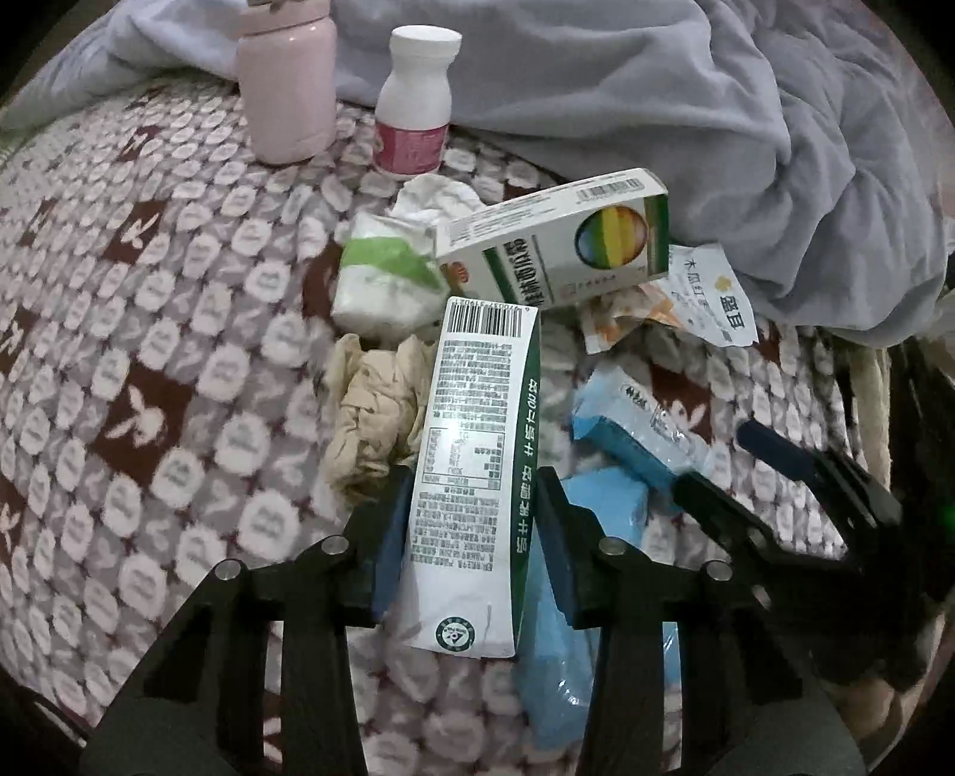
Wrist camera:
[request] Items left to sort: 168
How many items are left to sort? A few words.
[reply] 168 items
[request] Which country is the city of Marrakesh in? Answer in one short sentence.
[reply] Marrakesh is in Morocco.
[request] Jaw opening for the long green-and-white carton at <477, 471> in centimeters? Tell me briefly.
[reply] My estimate is 3.4 cm.
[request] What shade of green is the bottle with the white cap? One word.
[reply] White
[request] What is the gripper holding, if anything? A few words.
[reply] A white and green carton
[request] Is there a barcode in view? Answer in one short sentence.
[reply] Yes, a barcode is visible.
